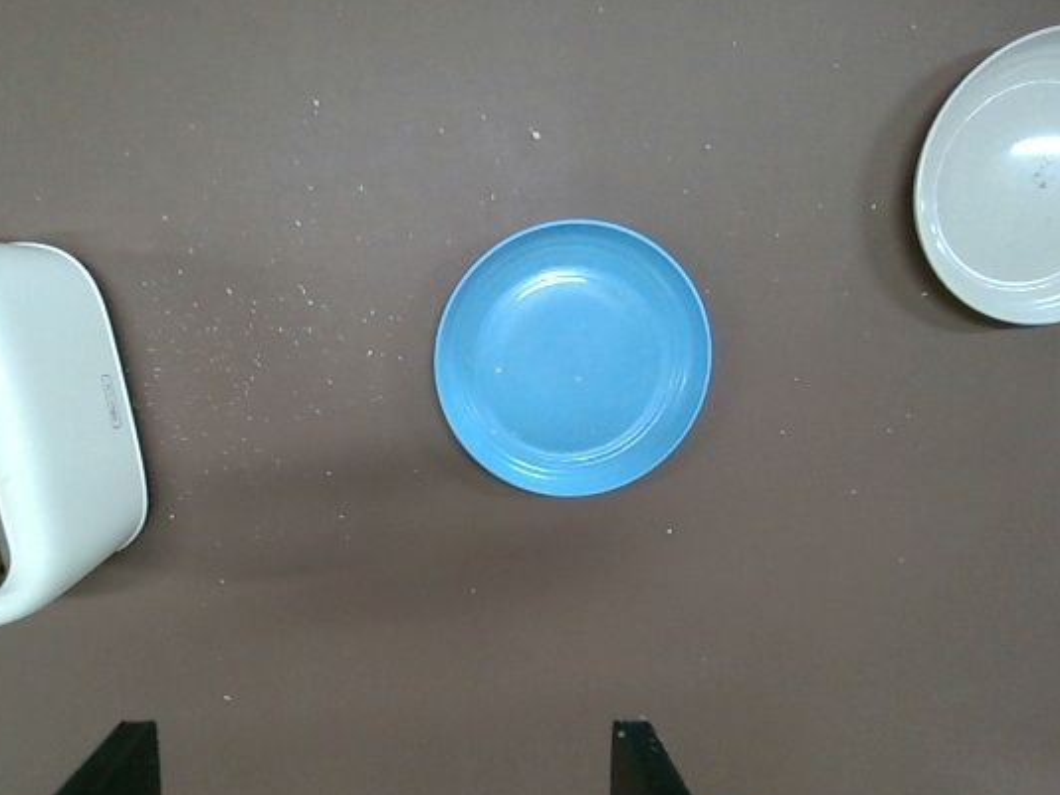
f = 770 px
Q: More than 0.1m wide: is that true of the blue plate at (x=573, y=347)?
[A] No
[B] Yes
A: B
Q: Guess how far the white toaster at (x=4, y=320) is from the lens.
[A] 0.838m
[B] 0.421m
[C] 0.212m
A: B
